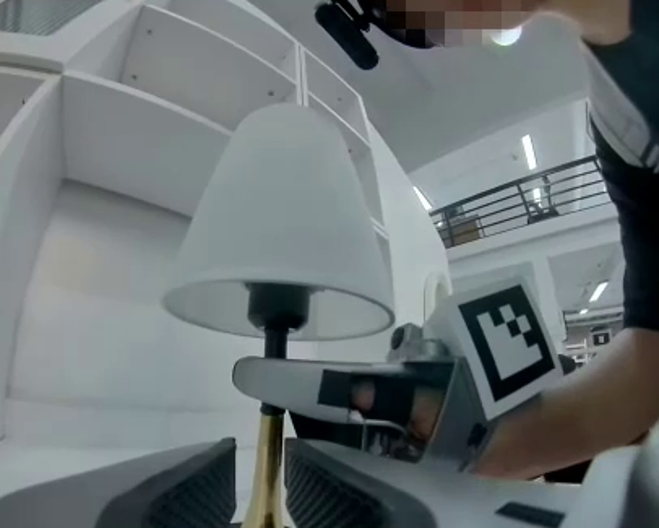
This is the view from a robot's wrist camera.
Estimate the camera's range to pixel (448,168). Somewhere near 4842mm.
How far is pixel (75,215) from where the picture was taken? Pixel (75,215) sits about 306mm away.
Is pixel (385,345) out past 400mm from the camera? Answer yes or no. yes
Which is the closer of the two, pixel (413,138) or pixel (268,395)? Looks like pixel (268,395).
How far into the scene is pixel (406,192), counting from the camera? Roughly 1762mm from the viewpoint.
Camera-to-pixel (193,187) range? 414mm, roughly.
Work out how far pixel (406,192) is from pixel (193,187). 1594mm or so.
